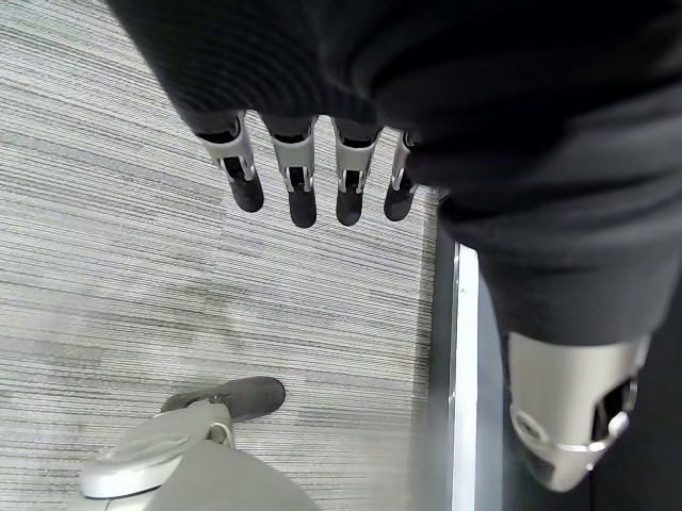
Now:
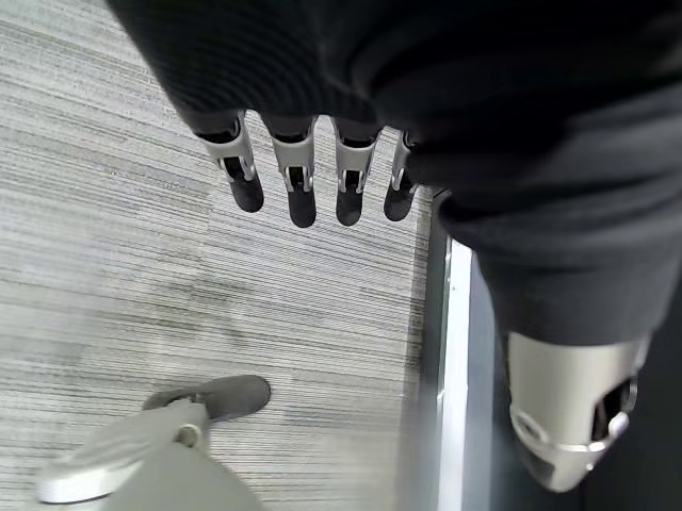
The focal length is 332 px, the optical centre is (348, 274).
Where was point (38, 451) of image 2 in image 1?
[62, 454]
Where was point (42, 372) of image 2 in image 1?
[63, 375]
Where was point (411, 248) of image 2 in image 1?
[419, 251]
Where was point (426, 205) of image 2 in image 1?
[433, 209]
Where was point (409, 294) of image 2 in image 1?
[417, 296]
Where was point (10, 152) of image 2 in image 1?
[29, 160]
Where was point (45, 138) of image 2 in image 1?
[63, 147]
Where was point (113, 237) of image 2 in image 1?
[131, 243]
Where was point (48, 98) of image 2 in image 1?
[66, 107]
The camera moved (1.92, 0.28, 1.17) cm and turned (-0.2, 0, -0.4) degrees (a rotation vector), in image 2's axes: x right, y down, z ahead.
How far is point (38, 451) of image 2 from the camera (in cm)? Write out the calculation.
Match in image 1: (62, 454)
Lens distortion: small
Without the rotation = (62, 454) rotated by (0.2, 0, 0.4) degrees = (61, 451)
Parallax in x = 61 − 38 = 23 px
Pixels from centre = 61 − 348 = -287 px
Depth = (focal length × move right − pixels from centre × move ahead) / parallax = (332 × 1.92 − (-287) × 1.17) / 23 = (637.44 − (-335.79)) / 23 = 973.23 / 23 = 42.3 cm
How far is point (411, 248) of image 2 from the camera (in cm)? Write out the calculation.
Match in image 1: (419, 251)
Lens distortion: small
Without the rotation = (419, 251) rotated by (0.2, 0, 0.4) degrees = (419, 250)
Parallax in x = 419 − 411 = 8 px, too small to triangulate
Depth by eye ≈ 70.4 cm
